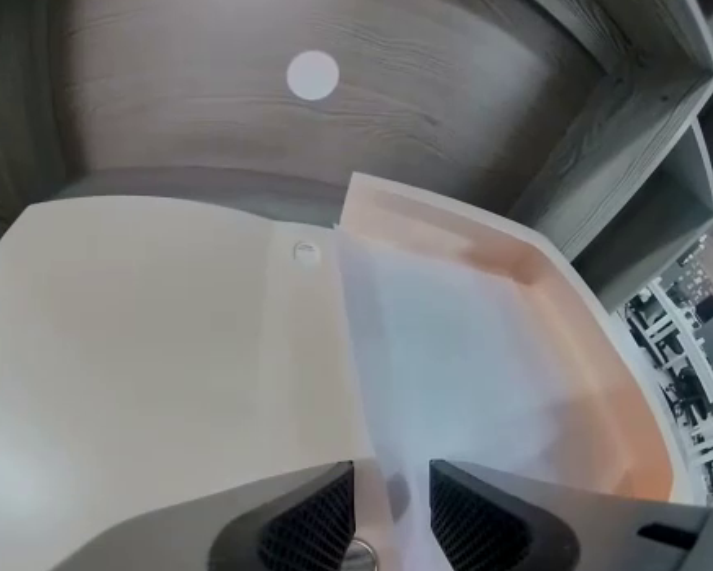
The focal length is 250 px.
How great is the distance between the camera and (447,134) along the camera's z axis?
0.260m

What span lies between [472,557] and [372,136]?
33.2cm

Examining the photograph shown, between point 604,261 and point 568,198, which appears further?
point 604,261

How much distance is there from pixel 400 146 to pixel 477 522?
0.321 m

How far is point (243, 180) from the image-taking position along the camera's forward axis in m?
0.275

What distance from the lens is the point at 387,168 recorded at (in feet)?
0.935

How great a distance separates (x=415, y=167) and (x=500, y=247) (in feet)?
0.532

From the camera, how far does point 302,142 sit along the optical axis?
0.847 feet

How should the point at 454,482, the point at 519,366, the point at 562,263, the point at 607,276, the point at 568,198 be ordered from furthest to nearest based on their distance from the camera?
the point at 607,276 → the point at 568,198 → the point at 562,263 → the point at 519,366 → the point at 454,482

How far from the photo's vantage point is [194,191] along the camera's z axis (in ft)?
0.890

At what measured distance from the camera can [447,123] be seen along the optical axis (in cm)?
25.1

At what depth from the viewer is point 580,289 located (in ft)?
0.507

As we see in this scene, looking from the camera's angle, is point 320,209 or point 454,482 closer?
point 454,482

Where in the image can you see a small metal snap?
(356,568)

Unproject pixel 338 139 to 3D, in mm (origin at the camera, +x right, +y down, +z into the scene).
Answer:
(-22, -159, 260)

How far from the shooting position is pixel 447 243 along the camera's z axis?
17.6 centimetres

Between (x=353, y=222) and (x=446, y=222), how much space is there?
0.067m

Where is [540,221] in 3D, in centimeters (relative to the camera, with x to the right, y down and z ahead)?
(23.3, -9.5, 27.1)
